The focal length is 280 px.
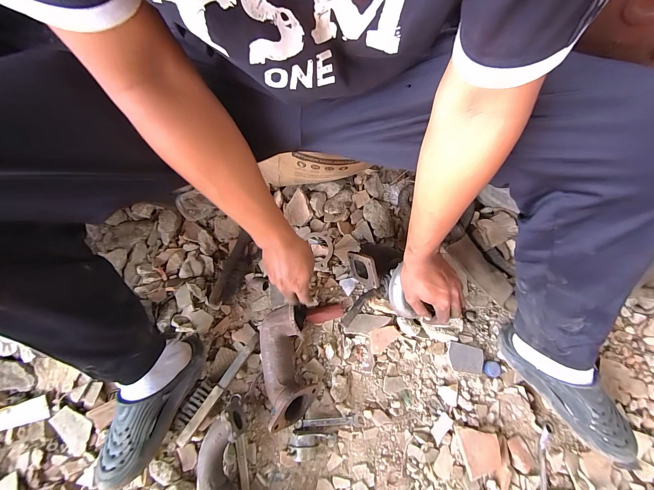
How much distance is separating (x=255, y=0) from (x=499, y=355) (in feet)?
2.362

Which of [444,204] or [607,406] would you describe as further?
[607,406]

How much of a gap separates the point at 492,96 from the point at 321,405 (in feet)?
1.956

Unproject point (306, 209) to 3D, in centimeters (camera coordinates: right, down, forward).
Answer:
(-4.9, -8.6, 68.1)

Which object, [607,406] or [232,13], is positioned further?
[607,406]

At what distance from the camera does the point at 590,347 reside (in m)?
0.469

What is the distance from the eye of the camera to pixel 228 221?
26.66 inches

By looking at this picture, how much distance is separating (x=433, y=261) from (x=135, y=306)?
1.612ft

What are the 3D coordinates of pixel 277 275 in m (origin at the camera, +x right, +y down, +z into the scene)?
(-0.081, 0.051, 0.457)

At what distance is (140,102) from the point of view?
251 mm

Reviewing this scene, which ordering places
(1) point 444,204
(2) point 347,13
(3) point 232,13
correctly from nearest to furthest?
(3) point 232,13, (2) point 347,13, (1) point 444,204

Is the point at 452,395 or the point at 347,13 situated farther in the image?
the point at 452,395

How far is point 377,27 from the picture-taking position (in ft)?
0.823

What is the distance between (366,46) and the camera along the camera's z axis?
26.6cm

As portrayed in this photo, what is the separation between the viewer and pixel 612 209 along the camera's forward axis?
1.071 feet

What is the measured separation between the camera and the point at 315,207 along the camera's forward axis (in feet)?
2.244

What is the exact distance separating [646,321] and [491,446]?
0.460 metres

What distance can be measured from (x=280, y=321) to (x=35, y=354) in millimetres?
518

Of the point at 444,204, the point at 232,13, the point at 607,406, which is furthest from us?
the point at 607,406

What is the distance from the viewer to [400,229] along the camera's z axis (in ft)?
2.236

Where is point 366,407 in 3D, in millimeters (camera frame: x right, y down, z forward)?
(83, 338, 579)

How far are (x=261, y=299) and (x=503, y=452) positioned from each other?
1.902 feet

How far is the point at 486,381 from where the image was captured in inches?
23.01
